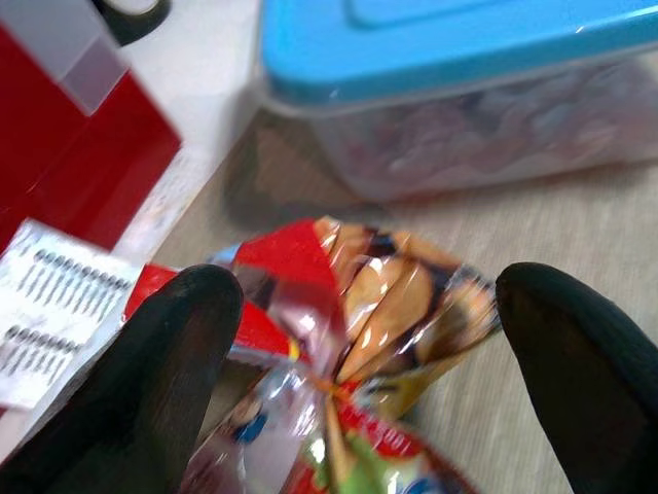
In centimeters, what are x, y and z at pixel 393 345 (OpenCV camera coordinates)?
(1.8, 2.9, 12.2)

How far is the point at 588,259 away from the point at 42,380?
0.713ft

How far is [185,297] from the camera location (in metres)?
0.08

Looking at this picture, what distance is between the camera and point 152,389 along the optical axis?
0.06m

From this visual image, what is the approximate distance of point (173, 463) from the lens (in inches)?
2.79

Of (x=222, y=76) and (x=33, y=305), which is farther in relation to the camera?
(x=222, y=76)

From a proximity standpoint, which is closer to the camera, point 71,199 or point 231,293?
point 231,293

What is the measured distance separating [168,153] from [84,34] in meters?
0.08

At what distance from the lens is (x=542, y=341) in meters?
0.08

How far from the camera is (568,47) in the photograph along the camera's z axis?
11.2 centimetres

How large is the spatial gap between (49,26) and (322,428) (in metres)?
0.18

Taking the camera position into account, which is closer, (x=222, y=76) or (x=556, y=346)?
(x=556, y=346)

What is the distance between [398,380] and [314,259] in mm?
46

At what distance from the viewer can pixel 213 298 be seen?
8.4 cm

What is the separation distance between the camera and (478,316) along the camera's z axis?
0.400ft

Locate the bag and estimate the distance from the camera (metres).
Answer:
[350,310], 0.127 metres

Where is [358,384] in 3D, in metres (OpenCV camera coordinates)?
(0.007, 0.039, 0.119)

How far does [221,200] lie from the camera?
22.7 cm
